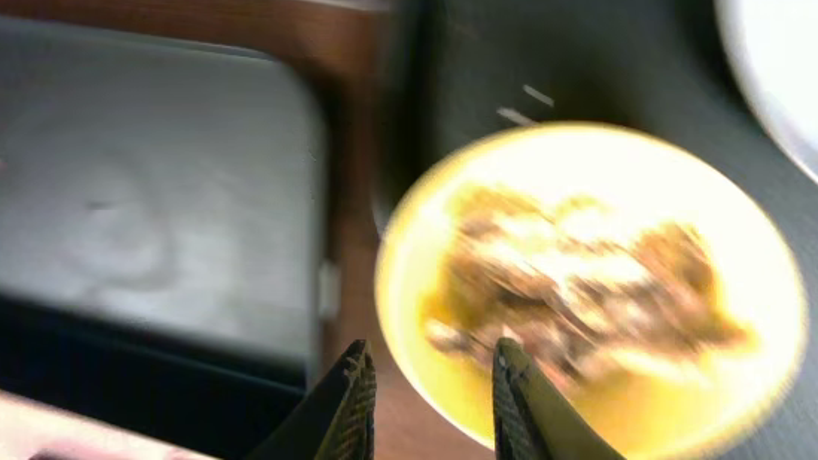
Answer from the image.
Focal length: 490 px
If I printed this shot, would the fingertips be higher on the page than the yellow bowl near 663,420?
yes
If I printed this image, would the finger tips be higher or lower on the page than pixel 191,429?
higher
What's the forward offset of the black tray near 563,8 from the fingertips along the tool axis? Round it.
10 cm
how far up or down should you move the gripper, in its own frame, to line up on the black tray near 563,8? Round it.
up: 6 cm
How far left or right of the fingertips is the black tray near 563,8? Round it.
right: 4 cm
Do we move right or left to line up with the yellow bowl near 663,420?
right
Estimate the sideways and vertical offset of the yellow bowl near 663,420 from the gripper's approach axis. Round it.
right: 8 cm / down: 7 cm
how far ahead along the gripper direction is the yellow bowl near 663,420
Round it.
4 cm
